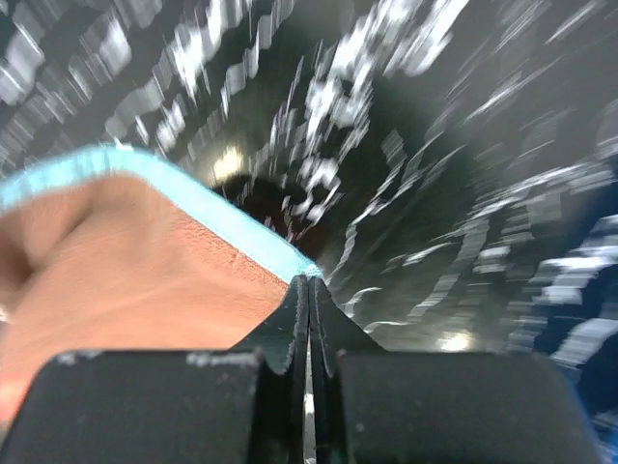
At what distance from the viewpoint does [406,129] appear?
272 millimetres

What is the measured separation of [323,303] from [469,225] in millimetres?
199

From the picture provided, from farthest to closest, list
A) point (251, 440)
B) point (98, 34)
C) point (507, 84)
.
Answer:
point (98, 34) > point (507, 84) > point (251, 440)

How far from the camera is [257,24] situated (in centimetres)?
27.4

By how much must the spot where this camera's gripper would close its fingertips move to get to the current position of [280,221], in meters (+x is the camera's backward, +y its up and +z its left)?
(-0.139, 0.030, 0.023)

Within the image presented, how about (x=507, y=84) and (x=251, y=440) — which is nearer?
(x=251, y=440)

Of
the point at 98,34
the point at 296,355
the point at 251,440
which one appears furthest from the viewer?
the point at 98,34

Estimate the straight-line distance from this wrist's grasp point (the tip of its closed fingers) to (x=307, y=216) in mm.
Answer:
141

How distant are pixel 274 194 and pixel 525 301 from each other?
0.203 m

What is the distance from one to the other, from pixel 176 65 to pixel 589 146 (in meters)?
0.305

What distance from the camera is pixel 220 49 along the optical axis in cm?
27.8

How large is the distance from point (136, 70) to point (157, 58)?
0.062ft

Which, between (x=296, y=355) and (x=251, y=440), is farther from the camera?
(x=296, y=355)

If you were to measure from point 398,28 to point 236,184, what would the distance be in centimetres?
16.2

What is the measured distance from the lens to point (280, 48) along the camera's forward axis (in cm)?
27.4

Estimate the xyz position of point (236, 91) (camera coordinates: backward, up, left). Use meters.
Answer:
(-0.281, 0.108, 0.057)

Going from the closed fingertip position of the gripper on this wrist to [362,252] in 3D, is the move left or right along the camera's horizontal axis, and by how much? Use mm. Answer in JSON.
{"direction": "right", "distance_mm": 39}

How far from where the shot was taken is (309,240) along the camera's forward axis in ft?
0.944

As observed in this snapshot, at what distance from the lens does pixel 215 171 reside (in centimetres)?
28.9

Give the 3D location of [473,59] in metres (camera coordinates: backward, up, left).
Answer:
(-0.263, 0.124, -0.113)

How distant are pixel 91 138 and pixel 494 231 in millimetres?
317

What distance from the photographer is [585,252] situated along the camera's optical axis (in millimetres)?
270

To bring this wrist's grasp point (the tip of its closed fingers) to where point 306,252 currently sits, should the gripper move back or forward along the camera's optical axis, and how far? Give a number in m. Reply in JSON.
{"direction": "forward", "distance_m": 0.140}

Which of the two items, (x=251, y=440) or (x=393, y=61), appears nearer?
(x=251, y=440)

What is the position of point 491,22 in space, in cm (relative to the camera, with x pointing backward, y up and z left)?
(-25.9, 14.8, -12.4)

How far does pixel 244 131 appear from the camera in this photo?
0.930 feet

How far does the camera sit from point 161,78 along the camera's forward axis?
0.934 ft
